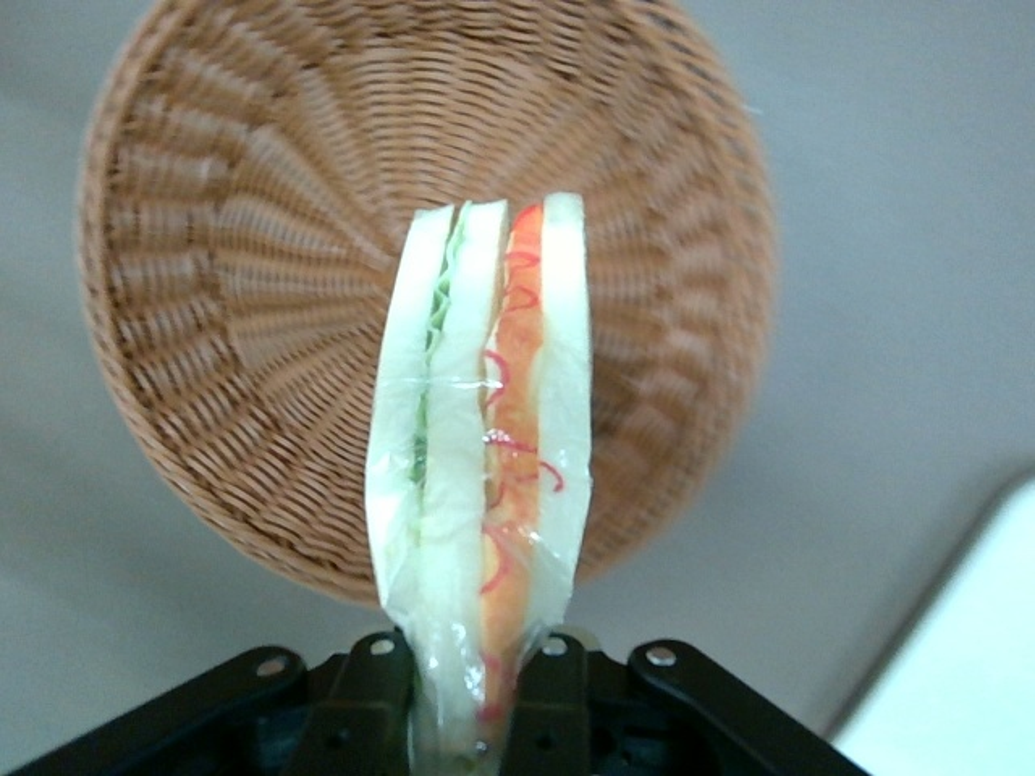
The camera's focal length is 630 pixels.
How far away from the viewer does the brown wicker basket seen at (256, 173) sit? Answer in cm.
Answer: 29.5
